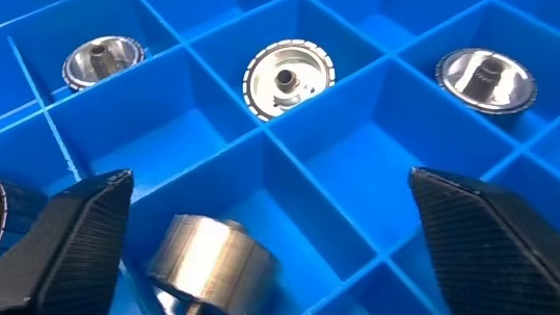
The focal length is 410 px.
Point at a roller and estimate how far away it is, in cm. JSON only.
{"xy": [212, 270], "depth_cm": 11.5}
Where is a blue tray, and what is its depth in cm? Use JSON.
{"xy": [335, 161], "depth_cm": 16.7}
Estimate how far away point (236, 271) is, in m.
0.116
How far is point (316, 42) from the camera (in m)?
0.181
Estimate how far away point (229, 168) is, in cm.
13.7
